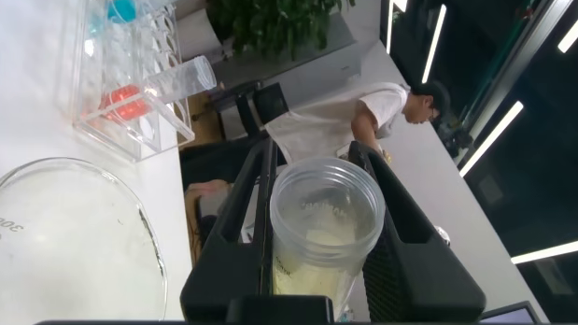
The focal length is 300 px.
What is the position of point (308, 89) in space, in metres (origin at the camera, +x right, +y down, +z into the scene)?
(0.233, -0.869, 3.604)

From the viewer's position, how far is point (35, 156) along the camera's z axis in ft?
0.711

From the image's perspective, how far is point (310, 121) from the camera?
4.909 feet

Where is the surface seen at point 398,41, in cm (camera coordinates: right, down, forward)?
(191.1, -211.4, 528.6)

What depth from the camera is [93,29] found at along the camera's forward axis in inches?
13.55

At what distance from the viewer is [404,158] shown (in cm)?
317.0

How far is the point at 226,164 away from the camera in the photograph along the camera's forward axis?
5.428ft

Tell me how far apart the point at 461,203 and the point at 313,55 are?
211.8cm

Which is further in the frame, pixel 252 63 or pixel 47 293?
pixel 252 63

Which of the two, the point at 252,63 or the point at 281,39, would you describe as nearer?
the point at 281,39

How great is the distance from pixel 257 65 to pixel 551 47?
3.120m

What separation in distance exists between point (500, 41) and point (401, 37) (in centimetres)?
199.0

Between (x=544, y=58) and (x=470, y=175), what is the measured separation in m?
2.150

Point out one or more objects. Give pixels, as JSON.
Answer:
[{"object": "beaker", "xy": [73, 231]}]

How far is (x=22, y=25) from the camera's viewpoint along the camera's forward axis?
24.9cm

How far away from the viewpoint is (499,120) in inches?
162.24

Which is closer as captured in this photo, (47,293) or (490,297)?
(47,293)

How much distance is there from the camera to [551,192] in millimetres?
3669
